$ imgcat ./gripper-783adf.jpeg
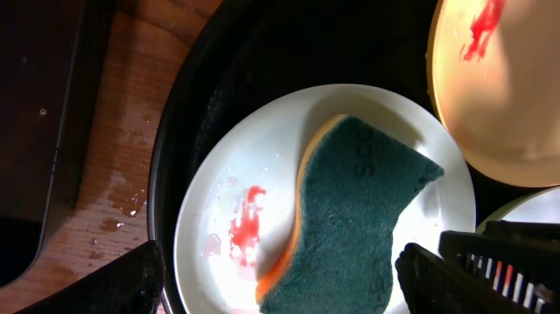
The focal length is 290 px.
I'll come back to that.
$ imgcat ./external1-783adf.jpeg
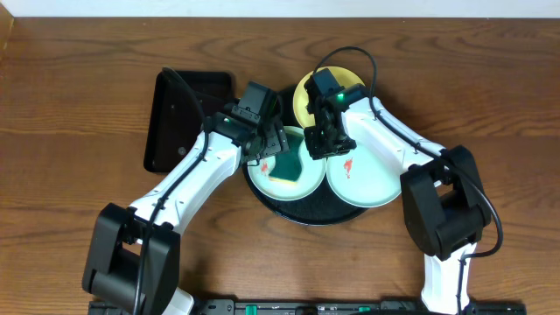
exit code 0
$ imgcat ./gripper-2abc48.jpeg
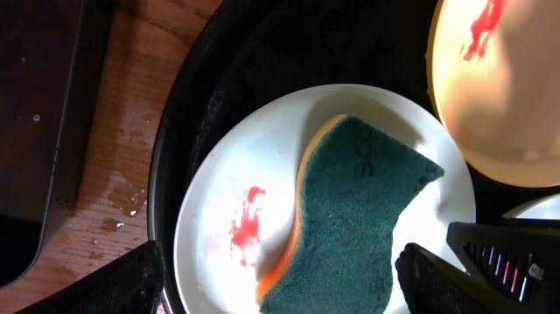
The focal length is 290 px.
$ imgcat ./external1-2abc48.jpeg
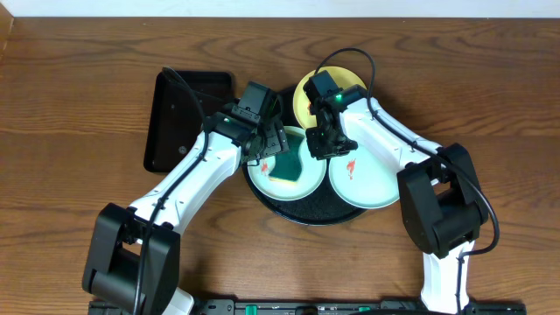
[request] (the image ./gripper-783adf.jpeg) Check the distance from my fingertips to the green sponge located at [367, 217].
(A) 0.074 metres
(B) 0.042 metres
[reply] (A)
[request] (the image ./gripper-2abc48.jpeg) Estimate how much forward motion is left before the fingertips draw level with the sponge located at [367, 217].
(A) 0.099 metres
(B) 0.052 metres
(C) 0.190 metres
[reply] (B)
